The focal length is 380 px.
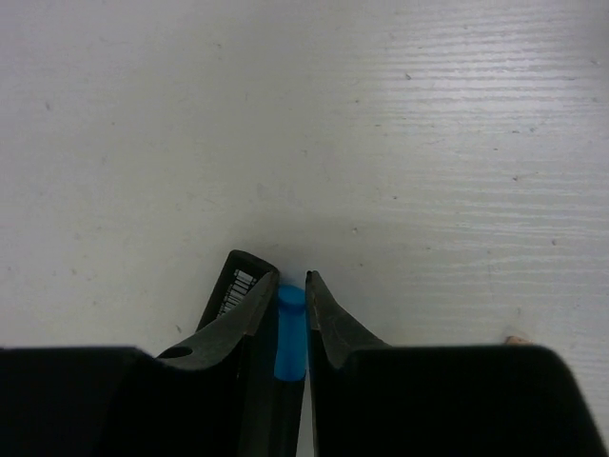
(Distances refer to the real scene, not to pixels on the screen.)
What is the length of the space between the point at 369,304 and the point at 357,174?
5.4 cm

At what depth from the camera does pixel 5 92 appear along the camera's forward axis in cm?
18.8

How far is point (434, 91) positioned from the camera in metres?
0.142

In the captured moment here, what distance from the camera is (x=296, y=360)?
0.479ft

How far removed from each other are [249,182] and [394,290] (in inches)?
3.03

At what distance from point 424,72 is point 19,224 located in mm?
213

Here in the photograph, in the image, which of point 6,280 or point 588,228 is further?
point 6,280

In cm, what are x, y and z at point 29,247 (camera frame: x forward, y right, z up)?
(19.8, -14.8, -0.8)

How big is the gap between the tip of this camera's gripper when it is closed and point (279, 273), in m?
0.018

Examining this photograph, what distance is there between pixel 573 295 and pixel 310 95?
5.02 inches

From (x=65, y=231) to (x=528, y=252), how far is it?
0.214 metres

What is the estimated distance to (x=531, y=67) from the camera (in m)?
0.133

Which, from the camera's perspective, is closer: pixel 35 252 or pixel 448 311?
pixel 448 311

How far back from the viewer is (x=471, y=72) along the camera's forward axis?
138 mm

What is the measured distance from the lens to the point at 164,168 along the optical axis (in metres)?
0.173

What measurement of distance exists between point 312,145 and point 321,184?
0.016 metres

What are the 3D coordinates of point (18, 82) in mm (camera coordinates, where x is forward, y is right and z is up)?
(185, -144, 74)

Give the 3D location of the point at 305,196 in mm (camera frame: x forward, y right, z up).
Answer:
(159, 0, 15)

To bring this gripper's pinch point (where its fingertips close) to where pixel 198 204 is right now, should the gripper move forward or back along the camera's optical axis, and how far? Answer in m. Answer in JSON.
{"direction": "forward", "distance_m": 0.022}

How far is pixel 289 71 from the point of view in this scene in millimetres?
154

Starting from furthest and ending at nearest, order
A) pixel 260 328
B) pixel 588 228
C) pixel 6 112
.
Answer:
1. pixel 6 112
2. pixel 588 228
3. pixel 260 328

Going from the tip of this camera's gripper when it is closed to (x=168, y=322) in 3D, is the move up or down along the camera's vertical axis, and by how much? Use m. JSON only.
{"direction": "down", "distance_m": 0.025}

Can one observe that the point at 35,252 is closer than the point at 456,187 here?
No

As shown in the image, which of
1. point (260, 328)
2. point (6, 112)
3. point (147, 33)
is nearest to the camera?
point (260, 328)

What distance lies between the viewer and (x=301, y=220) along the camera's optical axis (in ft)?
0.528

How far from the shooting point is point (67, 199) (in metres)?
0.188

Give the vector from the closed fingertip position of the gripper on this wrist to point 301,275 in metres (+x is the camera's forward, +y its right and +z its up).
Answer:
(0.015, 0.003, 0.000)
